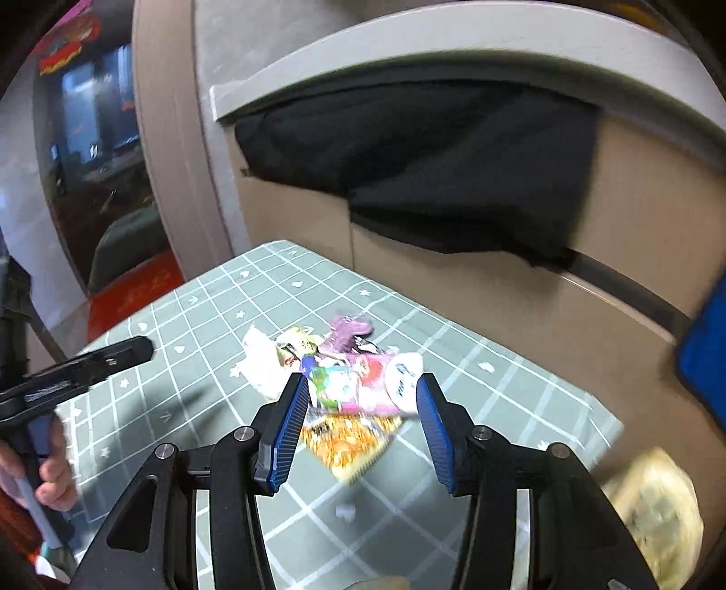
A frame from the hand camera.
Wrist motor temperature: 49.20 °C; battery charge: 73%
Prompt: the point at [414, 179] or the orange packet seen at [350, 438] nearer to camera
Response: orange packet seen at [350, 438]

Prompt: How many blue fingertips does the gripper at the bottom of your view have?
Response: It has two blue fingertips.

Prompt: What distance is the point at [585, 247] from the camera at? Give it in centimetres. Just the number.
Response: 17.8

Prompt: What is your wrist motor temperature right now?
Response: It is 49.20 °C.

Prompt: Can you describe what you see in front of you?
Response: I see a table covered with a checked cloth, with a small pile of colourful crumpled packets near the middle. Behind it is a padded tan backrest with some fabric draped over it, and at the left edge someone's hand is holding a device.

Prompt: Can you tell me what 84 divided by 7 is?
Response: 84 divided by 7 is 12.

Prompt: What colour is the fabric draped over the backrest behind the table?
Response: The draped fabric is black.

